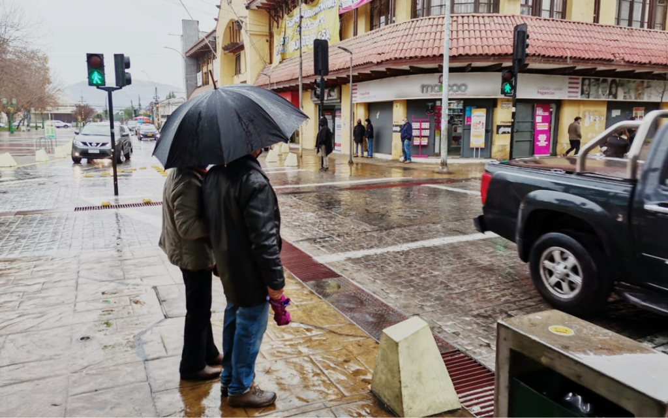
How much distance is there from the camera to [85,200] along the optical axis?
1101 cm

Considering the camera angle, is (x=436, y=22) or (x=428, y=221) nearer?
(x=428, y=221)

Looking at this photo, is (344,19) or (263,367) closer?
(263,367)

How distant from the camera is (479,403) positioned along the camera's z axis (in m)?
3.30

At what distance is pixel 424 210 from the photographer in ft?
32.7

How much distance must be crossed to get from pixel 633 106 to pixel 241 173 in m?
25.7

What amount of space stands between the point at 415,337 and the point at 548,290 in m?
2.37

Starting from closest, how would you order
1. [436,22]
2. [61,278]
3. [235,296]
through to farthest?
[235,296], [61,278], [436,22]

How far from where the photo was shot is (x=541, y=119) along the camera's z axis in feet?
70.4

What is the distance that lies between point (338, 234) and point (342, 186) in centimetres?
560

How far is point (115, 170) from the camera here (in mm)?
11477

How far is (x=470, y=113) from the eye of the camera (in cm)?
2073

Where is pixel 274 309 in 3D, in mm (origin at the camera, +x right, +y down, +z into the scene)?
(-349, 585, 2930)

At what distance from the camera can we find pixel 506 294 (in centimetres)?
532

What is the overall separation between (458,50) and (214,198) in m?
17.4

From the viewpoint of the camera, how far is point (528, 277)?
19.4ft

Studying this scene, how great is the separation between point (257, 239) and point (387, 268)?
145 inches

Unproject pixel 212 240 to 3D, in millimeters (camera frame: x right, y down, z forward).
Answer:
(-712, 181, 2934)

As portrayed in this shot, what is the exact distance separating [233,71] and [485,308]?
144 feet

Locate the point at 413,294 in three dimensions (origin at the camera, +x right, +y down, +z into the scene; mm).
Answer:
(843, 912, 5332)

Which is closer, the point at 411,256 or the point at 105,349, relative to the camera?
the point at 105,349

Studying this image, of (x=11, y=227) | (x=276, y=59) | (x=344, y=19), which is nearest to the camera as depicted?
(x=11, y=227)

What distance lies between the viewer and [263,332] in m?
3.13
